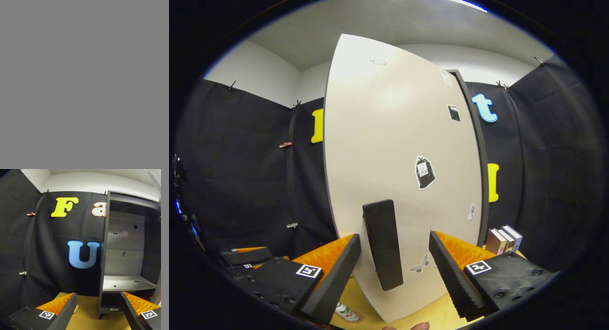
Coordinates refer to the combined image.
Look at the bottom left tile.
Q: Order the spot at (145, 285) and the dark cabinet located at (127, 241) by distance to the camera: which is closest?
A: The nearer one is the spot at (145, 285).
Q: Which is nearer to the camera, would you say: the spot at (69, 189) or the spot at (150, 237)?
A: Closer: the spot at (150, 237)
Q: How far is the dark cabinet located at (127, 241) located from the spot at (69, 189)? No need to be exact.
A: About 106 cm.
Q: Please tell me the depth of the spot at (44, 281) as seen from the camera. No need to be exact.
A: Close to 92 cm.
